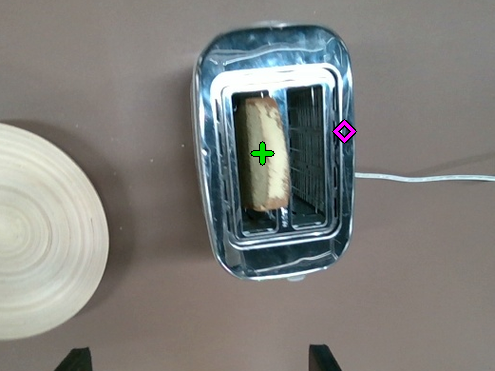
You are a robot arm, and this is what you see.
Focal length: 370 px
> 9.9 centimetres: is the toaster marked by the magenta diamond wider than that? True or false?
true
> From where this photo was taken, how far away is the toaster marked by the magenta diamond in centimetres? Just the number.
36.2
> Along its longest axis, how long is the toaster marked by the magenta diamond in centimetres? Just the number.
24.6
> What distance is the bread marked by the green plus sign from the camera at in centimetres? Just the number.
32.3
